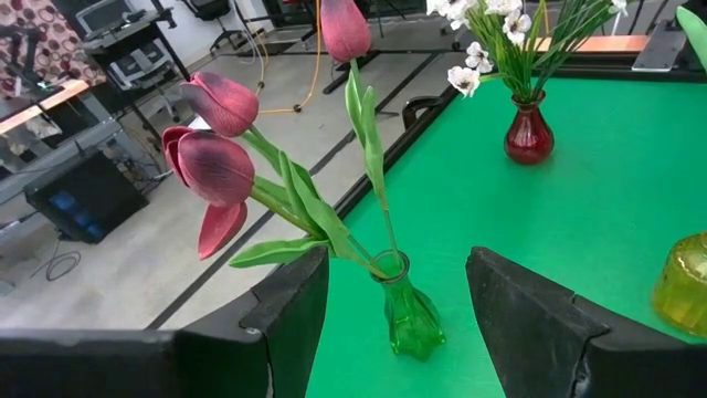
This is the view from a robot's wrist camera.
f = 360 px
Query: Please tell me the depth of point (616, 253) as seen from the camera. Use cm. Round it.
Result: Its depth is about 39 cm.
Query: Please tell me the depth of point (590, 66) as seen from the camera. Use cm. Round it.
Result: Its depth is about 65 cm.
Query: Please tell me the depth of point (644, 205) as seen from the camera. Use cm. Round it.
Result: Its depth is about 42 cm.
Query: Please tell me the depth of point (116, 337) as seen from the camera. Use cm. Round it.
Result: Its depth is about 4 cm.
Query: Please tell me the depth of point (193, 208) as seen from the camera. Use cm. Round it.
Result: Its depth is about 222 cm.
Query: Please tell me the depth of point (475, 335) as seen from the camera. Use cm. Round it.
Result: Its depth is about 37 cm.
